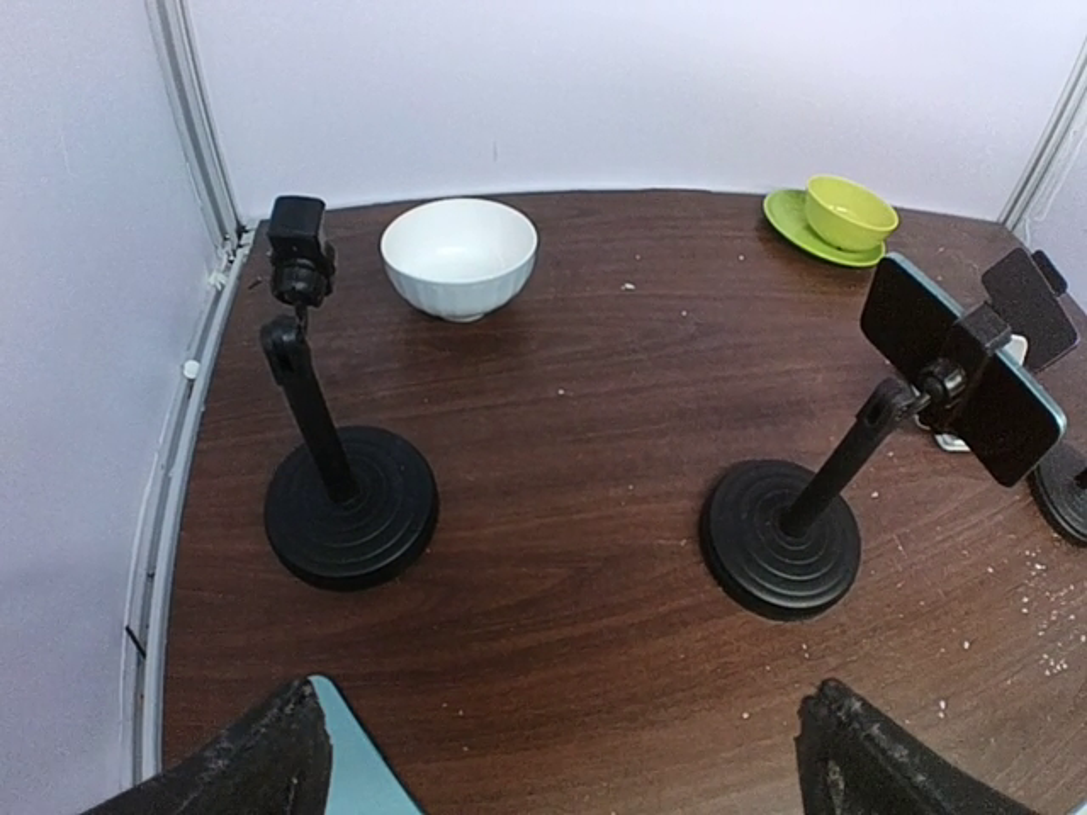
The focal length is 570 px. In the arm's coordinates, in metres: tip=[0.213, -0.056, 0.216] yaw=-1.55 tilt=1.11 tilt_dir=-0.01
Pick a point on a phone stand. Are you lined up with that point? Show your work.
Phone stand: pixel (352, 500)
Going straight down, the gripper lands at: (537, 784)
Gap right in the picture: about -0.117 m
Gap up in the picture: about 0.152 m
Picture right, in the arm's axes = (cos(yaw), sin(yaw)) = (cos(-1.55), sin(-1.55)) = (0.021, -1.000)
Picture up, in the arm's axes = (-sin(yaw), cos(yaw)) = (1.000, 0.021)
Move = gap right * picture right + gap up * picture up = -0.117 * (0.021, -1.000) + 0.152 * (1.000, 0.021) = (0.150, 0.120) m
Target = tip + move = (0.213, -0.056) + (0.150, 0.120) = (0.363, 0.064) m
Length of the move = sqrt(0.150^2 + 0.120^2) = 0.192 m
Lined up (within 0.02 m)? 0.192 >= 0.02, so no
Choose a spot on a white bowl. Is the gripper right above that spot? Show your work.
White bowl: pixel (459, 255)
Going straight down, the gripper lands at: (537, 784)
Gap right in the picture: about -0.081 m
Gap up in the picture: about 0.382 m
Picture right, in the arm's axes = (cos(yaw), sin(yaw)) = (cos(-1.55), sin(-1.55)) = (0.021, -1.000)
Picture up, in the arm's axes = (-sin(yaw), cos(yaw)) = (1.000, 0.021)
Move = gap right * picture right + gap up * picture up = -0.081 * (0.021, -1.000) + 0.382 * (1.000, 0.021) = (0.380, 0.089) m
Target = tip + move = (0.213, -0.056) + (0.380, 0.089) = (0.593, 0.033) m
Length of the move = sqrt(0.380^2 + 0.089^2) = 0.390 m
Lined up (within 0.02 m)? 0.390 >= 0.02, so no
